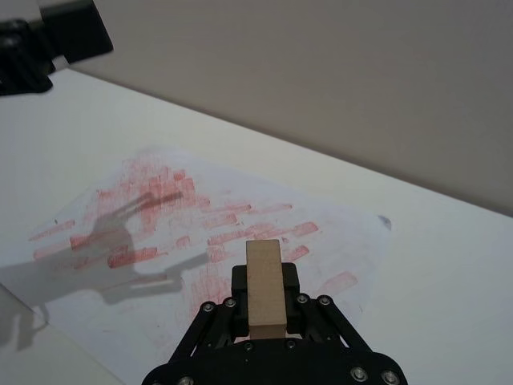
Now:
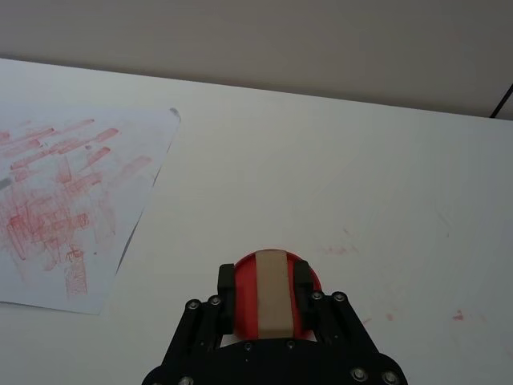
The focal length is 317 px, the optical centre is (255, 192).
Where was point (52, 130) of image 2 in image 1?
[249, 207]
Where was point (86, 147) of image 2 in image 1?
[283, 240]
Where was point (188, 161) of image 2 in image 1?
[405, 297]
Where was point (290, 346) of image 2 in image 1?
on the gripper
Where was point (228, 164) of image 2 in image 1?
[460, 320]
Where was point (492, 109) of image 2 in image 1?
out of view
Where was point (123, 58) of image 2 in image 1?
[328, 140]
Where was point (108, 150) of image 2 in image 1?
[307, 251]
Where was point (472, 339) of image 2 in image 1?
out of view
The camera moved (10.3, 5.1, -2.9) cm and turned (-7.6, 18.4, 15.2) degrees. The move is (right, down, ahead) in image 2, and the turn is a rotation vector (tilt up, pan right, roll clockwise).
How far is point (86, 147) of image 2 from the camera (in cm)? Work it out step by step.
Match in image 1: (283, 240)
Lens distortion: small
With the camera's turn undone = (283, 240) rotated by (7.6, -18.4, -15.2) degrees = (187, 203)
Shift in x = 187 − 86 = 101 px
Pixels from centre = 187 − 255 = -68 px
Depth = (focal length × move right − pixels from centre × move ahead) / shift = (317 × 10.3 − (-68) × (-2.9)) / 101 = (3265.1 − 197.2) / 101 = 3067.9 / 101 = 30.4 cm
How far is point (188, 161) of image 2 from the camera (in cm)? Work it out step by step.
Match in image 1: (405, 297)
Lens distortion: small
With the camera's turn undone = (405, 297) rotated by (7.6, -18.4, -15.2) degrees = (306, 220)
Shift in x = 306 − 188 = 118 px
Pixels from centre = 306 − 255 = 51 px
Depth = (focal length × move right − pixels from centre × move ahead) / shift = (317 × 10.3 − 51 × (-2.9)) / 118 = (3265.1 − (-147.9)) / 118 = 3413 / 118 = 28.9 cm
